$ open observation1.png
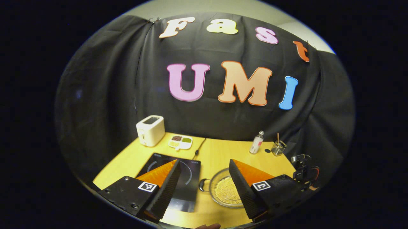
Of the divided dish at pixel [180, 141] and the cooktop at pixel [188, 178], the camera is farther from the divided dish.
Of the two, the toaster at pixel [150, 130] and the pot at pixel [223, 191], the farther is the toaster.
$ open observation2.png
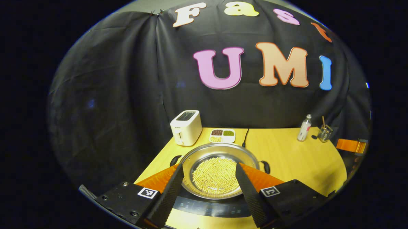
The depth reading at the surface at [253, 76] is 21 inches.
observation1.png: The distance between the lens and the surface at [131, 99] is 26 inches.
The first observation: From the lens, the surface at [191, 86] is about 24 inches away.
